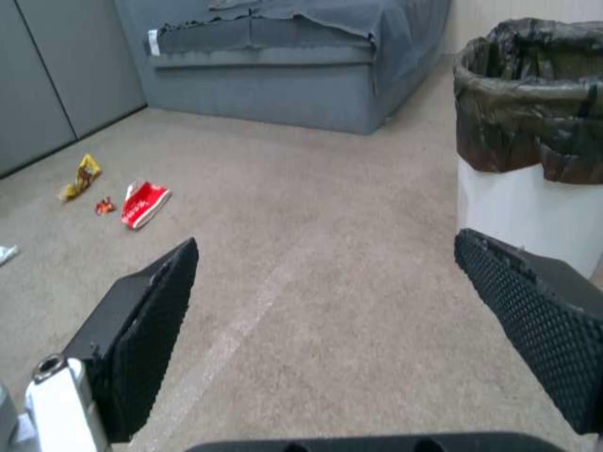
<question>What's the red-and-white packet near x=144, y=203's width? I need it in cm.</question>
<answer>9.0 centimetres.</answer>
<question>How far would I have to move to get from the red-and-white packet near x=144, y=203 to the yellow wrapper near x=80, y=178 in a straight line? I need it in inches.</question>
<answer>16.9 inches.</answer>
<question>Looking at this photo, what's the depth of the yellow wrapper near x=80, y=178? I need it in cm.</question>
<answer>107.8 centimetres.</answer>
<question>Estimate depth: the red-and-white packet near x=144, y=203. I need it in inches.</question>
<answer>33.3 inches.</answer>
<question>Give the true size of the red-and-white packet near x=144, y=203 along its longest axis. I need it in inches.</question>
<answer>5.8 inches.</answer>
